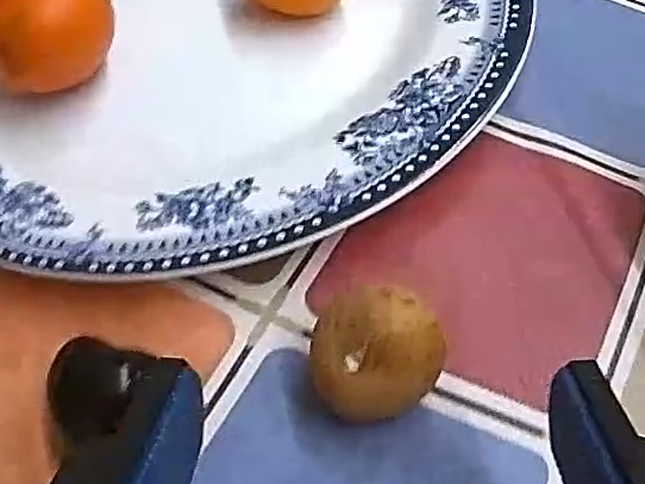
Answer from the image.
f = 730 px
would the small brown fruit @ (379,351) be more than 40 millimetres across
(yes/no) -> No
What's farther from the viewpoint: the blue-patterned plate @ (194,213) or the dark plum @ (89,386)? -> blue-patterned plate
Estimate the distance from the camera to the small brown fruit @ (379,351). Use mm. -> 134
